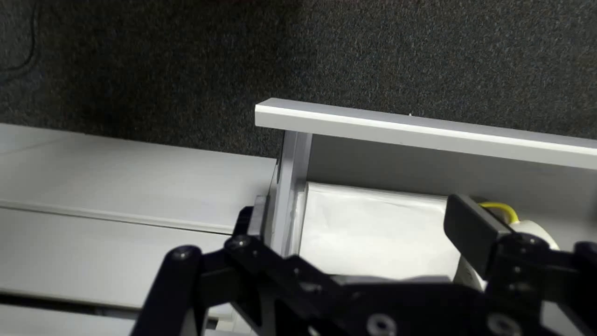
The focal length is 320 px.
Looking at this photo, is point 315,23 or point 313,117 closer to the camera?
point 313,117

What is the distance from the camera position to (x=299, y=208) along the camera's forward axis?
0.411m

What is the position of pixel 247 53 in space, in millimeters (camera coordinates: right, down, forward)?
(-154, -379, 1064)

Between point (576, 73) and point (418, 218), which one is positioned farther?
point (576, 73)

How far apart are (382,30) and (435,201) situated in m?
0.813

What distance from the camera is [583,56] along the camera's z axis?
104.9 centimetres

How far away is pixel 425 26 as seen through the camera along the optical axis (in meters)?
1.034

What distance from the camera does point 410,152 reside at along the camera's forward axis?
41.1cm

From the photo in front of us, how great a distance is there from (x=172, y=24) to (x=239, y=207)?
770 millimetres

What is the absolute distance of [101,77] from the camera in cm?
109.1

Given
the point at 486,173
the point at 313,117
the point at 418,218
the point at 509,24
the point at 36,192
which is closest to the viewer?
the point at 313,117

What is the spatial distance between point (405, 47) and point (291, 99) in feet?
1.344

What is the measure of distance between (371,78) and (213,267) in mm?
1063

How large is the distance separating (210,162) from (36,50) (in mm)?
765

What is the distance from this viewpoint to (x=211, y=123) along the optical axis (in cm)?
112.4

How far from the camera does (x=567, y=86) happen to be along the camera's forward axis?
1074mm

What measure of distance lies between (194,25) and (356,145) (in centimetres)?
87.0

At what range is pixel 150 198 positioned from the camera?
585 millimetres

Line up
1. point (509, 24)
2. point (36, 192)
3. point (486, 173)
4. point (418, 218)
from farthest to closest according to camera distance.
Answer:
point (509, 24) → point (36, 192) → point (486, 173) → point (418, 218)

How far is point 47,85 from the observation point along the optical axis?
110.2cm

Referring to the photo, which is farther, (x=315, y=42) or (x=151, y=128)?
(x=151, y=128)

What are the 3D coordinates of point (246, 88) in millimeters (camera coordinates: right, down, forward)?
(-161, -269, 1092)

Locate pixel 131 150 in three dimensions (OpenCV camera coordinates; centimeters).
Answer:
(-46.4, -5.0, 91.6)
